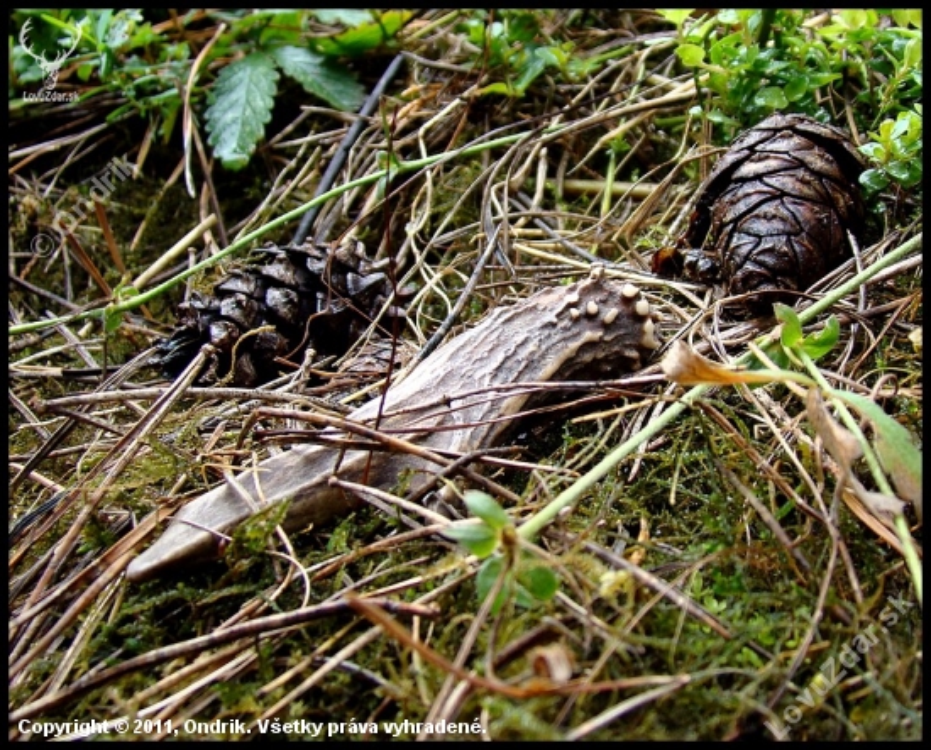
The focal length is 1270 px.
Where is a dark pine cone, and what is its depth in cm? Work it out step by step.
Position in the image: (281, 303)
Edge pixels: (153, 363), (383, 273)
Apparent size = √((383 - 153)² + (363 - 273)²) = 247 px
Physical size ≈ 5.3 cm
Depth = focal length · physical size / apparent size = 1270 · 5.3 / 247 = 27.3 cm
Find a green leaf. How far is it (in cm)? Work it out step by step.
Position in the image: (241, 109)
Edge pixels: (225, 166), (258, 53)
Apparent size = √((258 - 225)² + (166 - 53)²) = 118 px
Physical size ≈ 2.9 cm
Depth = focal length · physical size / apparent size = 1270 · 2.9 / 118 = 31.2 cm
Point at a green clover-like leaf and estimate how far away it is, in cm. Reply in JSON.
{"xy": [474, 537], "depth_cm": 18.6}
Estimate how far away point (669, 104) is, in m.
0.295
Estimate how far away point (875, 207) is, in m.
0.255
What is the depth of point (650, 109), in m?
0.296
